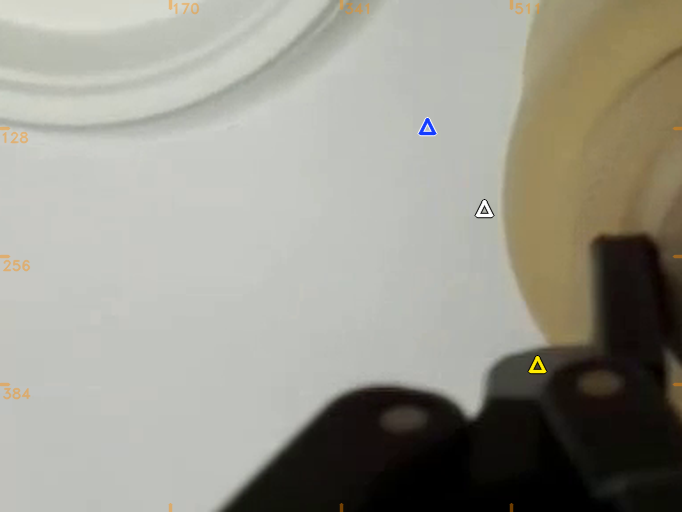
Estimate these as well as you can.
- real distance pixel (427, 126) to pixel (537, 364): 28 cm
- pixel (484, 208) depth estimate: 42 cm
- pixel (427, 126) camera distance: 42 cm
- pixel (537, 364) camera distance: 14 cm
